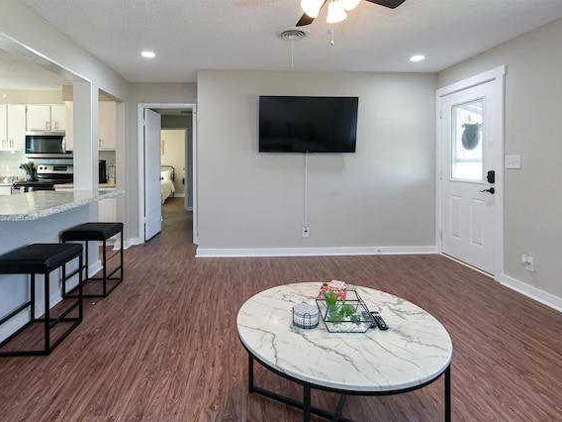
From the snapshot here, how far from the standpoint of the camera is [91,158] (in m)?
3.89

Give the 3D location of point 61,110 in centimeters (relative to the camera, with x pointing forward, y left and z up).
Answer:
(591, 355, 163)

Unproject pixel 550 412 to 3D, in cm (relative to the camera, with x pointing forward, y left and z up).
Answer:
(167, -131, -98)

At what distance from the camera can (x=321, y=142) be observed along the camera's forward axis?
4623 millimetres

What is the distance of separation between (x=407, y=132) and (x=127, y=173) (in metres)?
4.05

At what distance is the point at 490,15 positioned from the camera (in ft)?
9.46

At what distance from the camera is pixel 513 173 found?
3.42 metres

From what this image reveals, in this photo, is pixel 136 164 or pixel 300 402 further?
pixel 136 164

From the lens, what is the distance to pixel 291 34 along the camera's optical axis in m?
3.35

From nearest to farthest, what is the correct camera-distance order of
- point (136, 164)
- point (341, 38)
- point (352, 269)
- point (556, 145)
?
1. point (556, 145)
2. point (341, 38)
3. point (352, 269)
4. point (136, 164)

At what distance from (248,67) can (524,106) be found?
3.09 m

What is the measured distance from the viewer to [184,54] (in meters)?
4.00

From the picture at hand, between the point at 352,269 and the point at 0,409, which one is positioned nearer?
the point at 0,409

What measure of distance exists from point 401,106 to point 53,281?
441 centimetres

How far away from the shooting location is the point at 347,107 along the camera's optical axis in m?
4.59

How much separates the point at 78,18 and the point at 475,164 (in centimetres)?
420

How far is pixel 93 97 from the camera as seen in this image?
398 cm

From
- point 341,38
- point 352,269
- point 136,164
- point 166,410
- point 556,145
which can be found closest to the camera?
point 166,410

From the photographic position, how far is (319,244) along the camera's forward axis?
4.85m

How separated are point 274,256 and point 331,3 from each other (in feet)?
10.7

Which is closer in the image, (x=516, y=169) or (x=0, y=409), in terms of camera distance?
(x=0, y=409)

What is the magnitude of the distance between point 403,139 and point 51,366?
4.42 m

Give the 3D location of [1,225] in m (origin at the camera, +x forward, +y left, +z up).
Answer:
(2.42, 1.84, -0.09)
